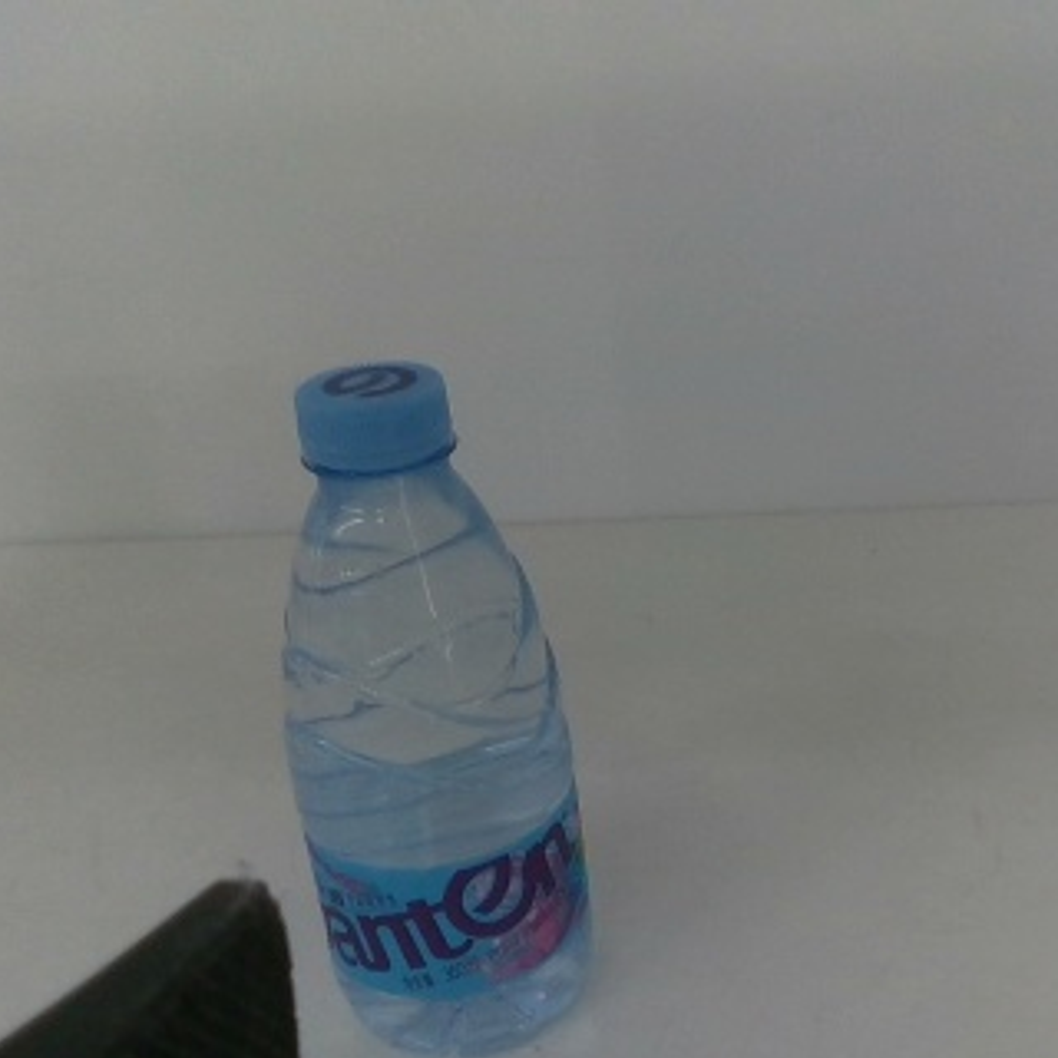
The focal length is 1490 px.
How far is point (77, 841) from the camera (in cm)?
46.1
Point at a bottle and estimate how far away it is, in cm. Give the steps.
Location: (428, 745)
Edge pixels: (360, 369), (483, 1049)
Span in the image = √((483 - 360)² + (1049 - 369)²) = 691 px
True span ≈ 16.5 cm
Depth = focal length · true span / span in the image = 1490 · 16.5 / 691 = 35.6 cm
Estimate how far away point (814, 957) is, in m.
0.391
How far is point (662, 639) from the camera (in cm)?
55.8
